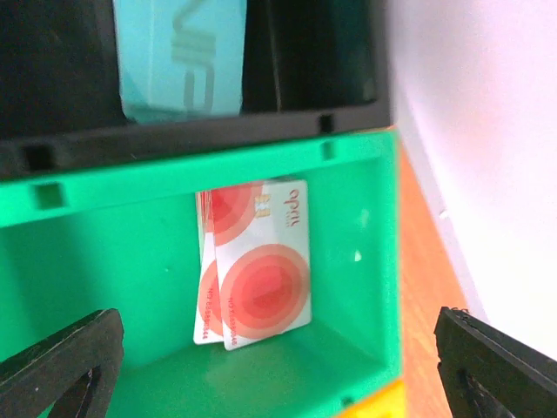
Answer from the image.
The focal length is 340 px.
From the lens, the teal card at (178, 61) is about 151 mm away.
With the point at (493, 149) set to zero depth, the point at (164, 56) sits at -85 mm.
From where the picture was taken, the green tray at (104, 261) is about 164 mm away.
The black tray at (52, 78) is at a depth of 143 mm.
